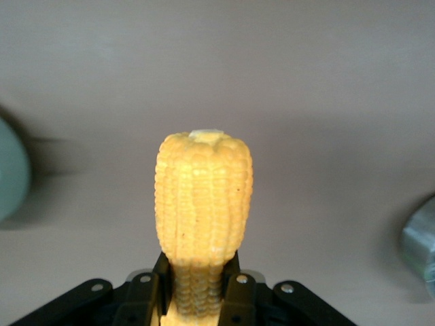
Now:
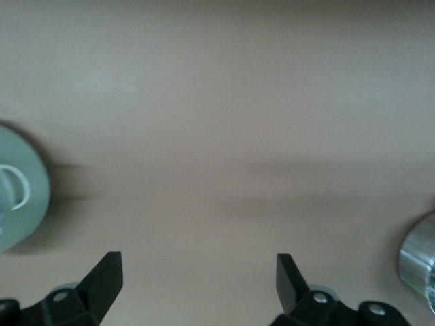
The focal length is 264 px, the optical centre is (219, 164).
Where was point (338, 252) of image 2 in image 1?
[337, 230]
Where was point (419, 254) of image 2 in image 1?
[423, 233]
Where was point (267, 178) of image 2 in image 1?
[261, 152]
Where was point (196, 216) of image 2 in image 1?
hidden
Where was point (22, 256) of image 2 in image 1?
[10, 231]
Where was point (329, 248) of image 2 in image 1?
[327, 225]
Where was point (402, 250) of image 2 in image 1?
[405, 229]
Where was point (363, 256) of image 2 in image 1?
[363, 234]
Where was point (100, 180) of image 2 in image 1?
[81, 155]
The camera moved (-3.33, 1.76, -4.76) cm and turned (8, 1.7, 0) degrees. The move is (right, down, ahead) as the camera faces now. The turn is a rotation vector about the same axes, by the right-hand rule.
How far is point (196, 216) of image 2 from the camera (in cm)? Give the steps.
In image 1: hidden, so can't triangulate
Depth by eye ≈ 53.9 cm
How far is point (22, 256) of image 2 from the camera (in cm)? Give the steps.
In image 1: (10, 231)
Lens distortion: small
With the camera's turn undone = (10, 231) rotated by (-8, -1.7, 0) degrees = (-14, 274)
Shift in x = -14 - 22 = -36 px
Pixels from centre = -14 - 219 = -233 px
Depth = (focal length × move right - pixels from centre × move ahead) / shift = (264 × (-3.33) - (-233) × (-4.76)) / (-36) = (-879.12 - 1109.08) / (-36) = -1988.2 / (-36) = 55.2 cm
